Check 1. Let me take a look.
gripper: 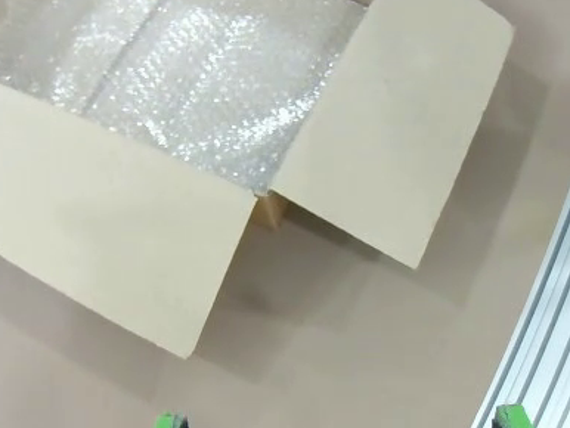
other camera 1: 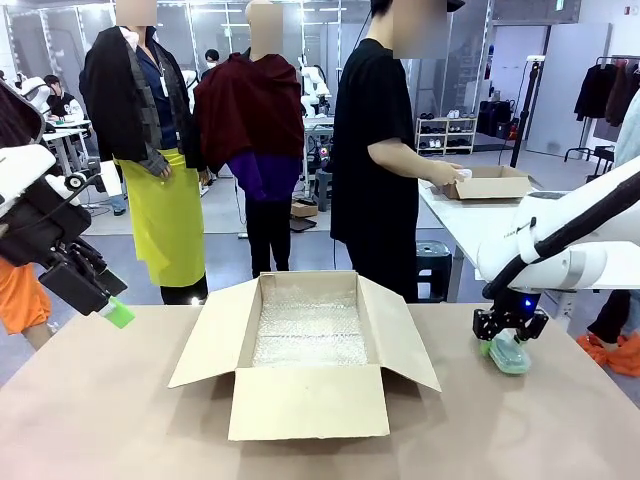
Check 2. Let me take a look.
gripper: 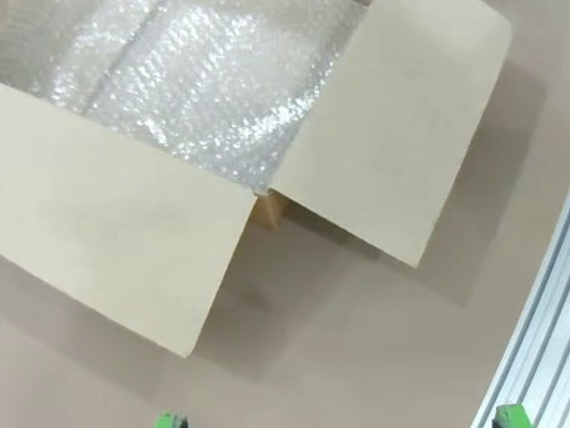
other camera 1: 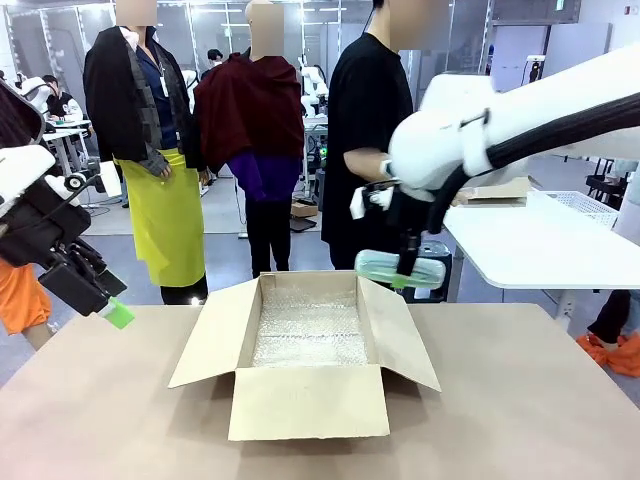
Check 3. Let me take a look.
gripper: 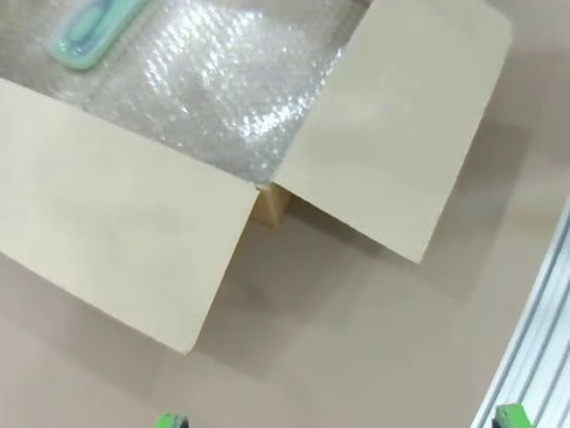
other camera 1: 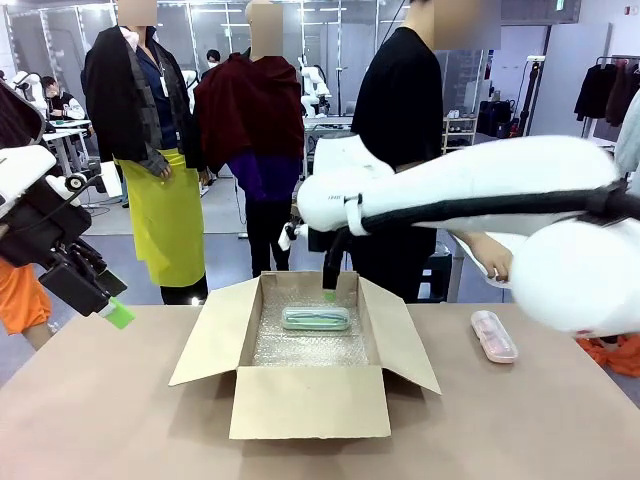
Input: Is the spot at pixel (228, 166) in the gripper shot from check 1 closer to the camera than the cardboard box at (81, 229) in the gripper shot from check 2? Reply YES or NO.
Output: NO
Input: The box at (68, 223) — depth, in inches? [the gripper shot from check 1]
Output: 15.4 inches
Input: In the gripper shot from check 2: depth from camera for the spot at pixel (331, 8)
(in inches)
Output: 20.4 inches
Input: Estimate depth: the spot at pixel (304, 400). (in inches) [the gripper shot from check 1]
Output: 16.5 inches
